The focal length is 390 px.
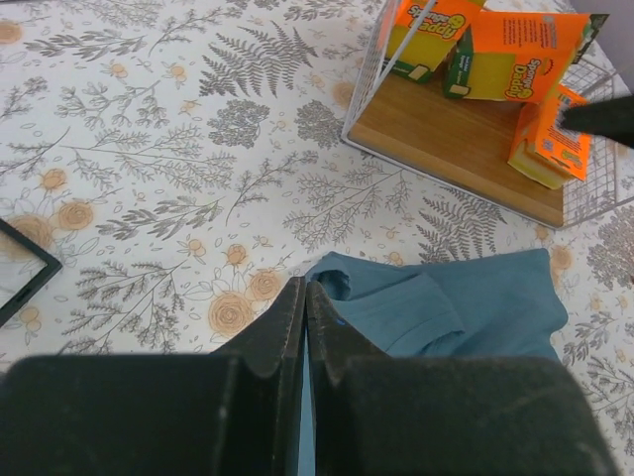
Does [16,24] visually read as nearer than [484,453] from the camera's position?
No

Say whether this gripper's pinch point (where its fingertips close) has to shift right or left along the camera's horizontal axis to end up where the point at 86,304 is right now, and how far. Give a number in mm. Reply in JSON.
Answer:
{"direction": "left", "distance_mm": 182}

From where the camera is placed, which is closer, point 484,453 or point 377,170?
point 484,453

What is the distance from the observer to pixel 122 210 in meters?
0.35

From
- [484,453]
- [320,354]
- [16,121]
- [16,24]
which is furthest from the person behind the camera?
[16,24]

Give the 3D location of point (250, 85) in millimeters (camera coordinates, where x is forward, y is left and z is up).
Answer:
(428, 65, 172)

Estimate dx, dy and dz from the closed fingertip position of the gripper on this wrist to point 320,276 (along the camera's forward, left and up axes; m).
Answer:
(0.204, -0.012, -0.013)

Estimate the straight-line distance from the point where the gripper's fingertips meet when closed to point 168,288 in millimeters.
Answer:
226

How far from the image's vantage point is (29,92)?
358mm

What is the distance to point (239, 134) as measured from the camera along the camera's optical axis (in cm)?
40.6

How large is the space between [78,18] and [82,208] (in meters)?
0.21

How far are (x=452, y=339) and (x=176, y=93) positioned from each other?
37.7 centimetres

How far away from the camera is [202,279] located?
0.35 metres

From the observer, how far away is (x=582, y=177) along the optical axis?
1.432 feet

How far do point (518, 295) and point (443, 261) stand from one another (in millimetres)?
94

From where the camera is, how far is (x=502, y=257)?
1.459 feet

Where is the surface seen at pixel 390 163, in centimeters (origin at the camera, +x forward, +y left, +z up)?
(44.8, -9.4, 9.0)

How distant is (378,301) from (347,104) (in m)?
0.24

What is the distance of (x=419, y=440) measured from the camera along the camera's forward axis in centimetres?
3.0

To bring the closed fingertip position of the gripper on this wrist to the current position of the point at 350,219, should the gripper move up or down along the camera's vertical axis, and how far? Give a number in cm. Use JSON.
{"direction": "up", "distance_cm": 4.1}

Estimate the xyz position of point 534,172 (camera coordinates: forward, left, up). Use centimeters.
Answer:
(46.3, -27.1, 8.4)

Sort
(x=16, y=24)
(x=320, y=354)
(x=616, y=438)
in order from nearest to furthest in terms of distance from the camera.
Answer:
(x=320, y=354) → (x=16, y=24) → (x=616, y=438)

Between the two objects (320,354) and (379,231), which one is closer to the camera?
(320,354)

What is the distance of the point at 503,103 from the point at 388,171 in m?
0.21

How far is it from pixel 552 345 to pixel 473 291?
0.375ft

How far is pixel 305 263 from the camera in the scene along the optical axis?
1.248 ft

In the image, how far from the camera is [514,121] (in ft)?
1.66
